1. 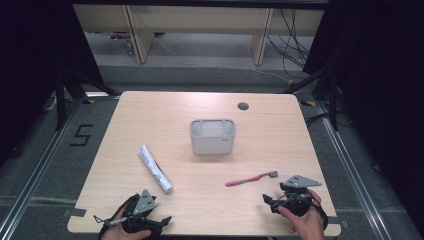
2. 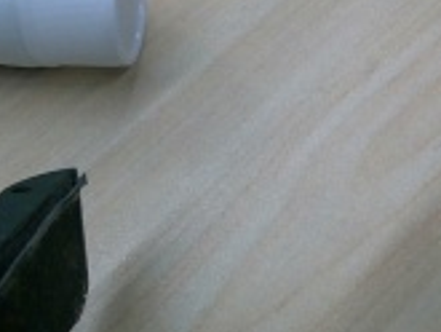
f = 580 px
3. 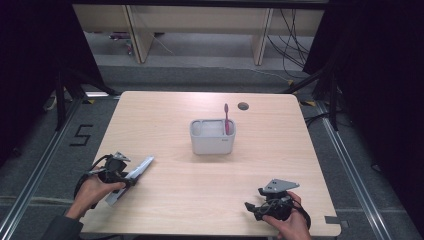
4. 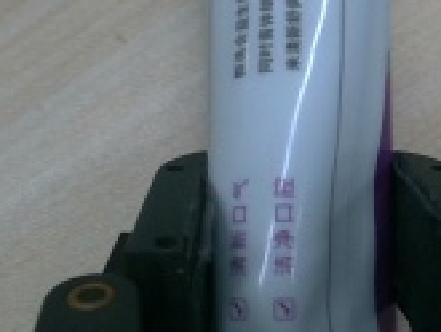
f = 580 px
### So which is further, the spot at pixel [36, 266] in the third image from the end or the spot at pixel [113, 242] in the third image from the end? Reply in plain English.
It's the spot at pixel [113, 242] in the third image from the end.

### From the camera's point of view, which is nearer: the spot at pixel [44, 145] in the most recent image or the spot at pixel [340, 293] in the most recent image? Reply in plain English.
The spot at pixel [340, 293] in the most recent image is in front.

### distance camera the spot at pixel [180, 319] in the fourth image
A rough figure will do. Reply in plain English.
Somewhere near 3 inches.

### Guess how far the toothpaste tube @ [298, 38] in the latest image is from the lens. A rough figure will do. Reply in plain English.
Depth: 3 inches.

